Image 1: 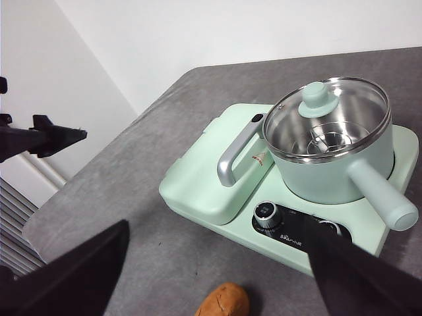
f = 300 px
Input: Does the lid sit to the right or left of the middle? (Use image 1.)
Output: right
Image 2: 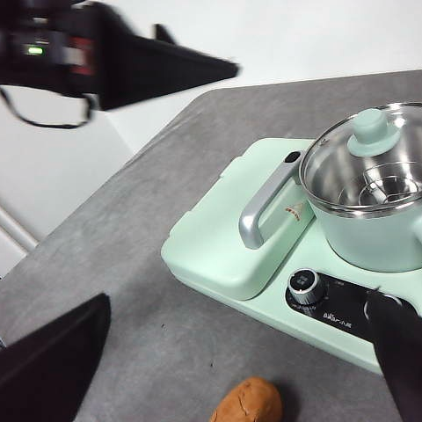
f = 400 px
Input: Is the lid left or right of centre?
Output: right
